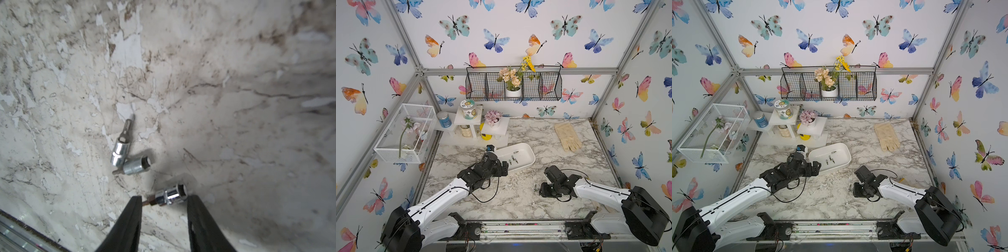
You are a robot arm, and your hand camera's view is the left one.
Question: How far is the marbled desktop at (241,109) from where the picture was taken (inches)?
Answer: 3.0 in

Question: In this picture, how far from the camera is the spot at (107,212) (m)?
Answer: 0.130 m

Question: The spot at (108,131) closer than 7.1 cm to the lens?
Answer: No

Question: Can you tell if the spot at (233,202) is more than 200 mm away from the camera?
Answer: No

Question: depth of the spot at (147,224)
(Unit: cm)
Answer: 11.8 cm

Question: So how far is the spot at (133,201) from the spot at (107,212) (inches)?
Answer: 2.5 in

